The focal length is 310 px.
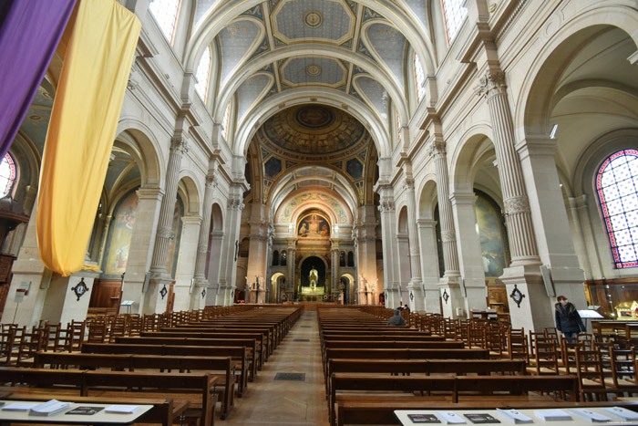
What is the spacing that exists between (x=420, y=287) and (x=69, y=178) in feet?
38.5

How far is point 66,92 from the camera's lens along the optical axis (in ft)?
12.9

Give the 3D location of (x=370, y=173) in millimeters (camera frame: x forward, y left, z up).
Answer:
(26734, -4449, 3386)

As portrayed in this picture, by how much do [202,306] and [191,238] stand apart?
121 inches

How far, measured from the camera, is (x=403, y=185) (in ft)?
50.5

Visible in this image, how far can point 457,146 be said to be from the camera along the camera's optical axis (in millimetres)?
9648

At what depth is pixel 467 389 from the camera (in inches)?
80.0

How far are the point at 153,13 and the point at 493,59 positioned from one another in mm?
10045

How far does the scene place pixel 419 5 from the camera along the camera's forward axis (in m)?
11.8

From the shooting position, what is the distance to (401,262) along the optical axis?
16297 mm

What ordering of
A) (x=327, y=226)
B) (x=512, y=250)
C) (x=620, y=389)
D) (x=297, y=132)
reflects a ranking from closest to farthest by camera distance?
(x=620, y=389) < (x=512, y=250) < (x=297, y=132) < (x=327, y=226)

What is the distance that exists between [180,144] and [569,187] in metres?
16.7

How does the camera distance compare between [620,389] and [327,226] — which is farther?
[327,226]

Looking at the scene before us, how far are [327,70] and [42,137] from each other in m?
14.6

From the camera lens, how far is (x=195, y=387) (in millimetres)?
2080

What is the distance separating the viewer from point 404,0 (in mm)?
11711

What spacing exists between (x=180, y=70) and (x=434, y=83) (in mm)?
9365

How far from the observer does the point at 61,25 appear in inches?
142

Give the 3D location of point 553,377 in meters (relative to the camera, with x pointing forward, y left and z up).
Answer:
(2.01, -1.53, -1.07)

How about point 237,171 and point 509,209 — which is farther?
point 237,171

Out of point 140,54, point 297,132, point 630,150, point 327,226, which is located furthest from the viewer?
point 327,226

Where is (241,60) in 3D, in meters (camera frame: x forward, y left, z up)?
(15.30, 3.85, 7.52)

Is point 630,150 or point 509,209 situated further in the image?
point 630,150
